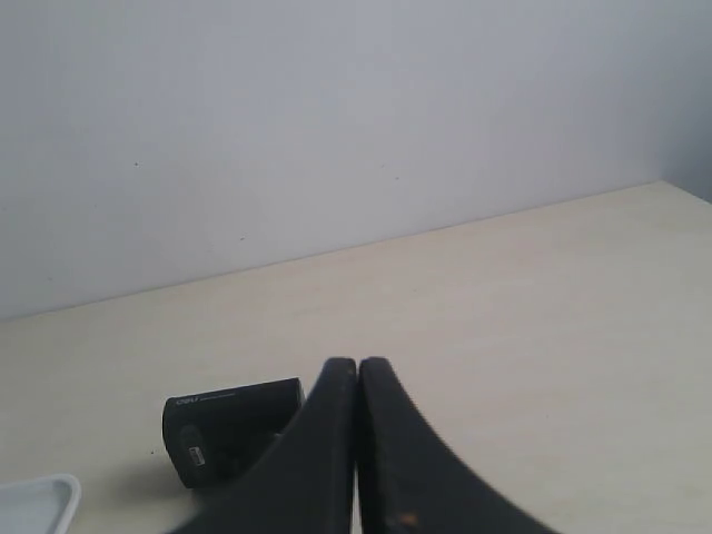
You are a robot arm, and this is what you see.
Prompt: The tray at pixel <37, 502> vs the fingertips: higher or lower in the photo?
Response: lower

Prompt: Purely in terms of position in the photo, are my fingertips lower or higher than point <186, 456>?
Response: higher

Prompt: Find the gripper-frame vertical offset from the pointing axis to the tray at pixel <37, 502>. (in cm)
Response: 24.6 cm down

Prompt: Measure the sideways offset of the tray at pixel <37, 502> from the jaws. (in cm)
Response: 23.2 cm left

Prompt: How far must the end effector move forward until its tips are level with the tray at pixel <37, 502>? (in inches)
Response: 8.5 in

